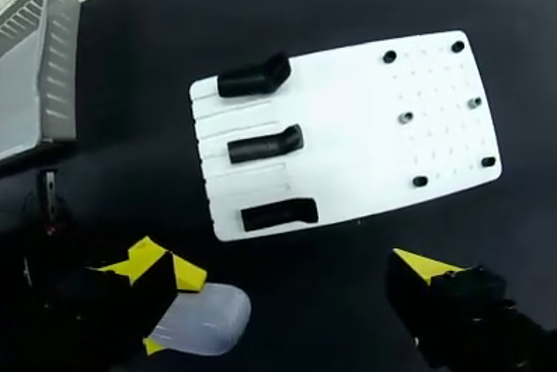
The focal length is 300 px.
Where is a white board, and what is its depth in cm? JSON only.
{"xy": [352, 101], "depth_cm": 27.0}
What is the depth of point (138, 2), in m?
0.307
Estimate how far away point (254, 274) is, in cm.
27.0
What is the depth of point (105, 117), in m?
0.297
